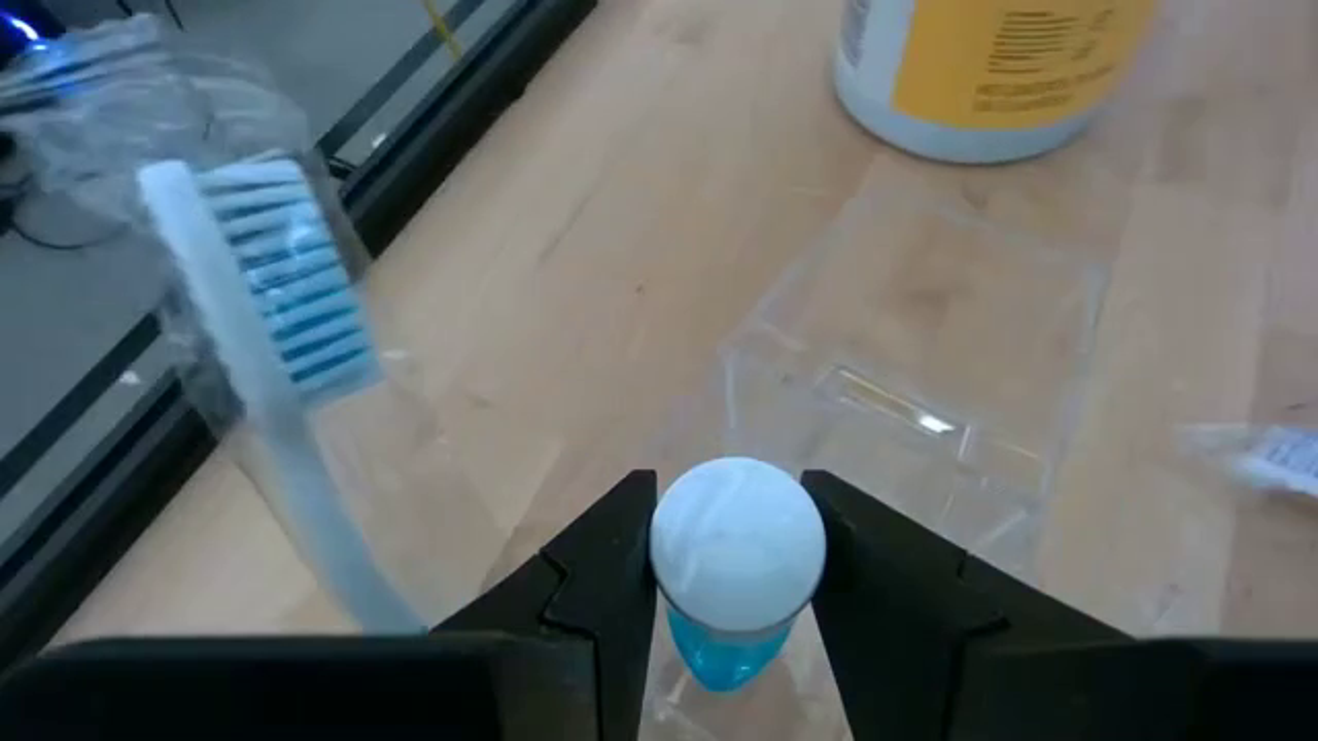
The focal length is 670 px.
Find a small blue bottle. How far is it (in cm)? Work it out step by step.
Pixel: (734, 525)
Edges: (662, 592), (824, 546)
Span in the image = sqrt((824 - 662)^2 + (592 - 546)^2) = 168 px
Real span ≈ 2.2 cm
Depth = focal length * real span / span in the image = 670 * 2.2 / 168 = 8.8 cm
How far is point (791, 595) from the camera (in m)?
0.082
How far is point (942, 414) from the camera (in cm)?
20.9
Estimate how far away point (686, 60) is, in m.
0.300
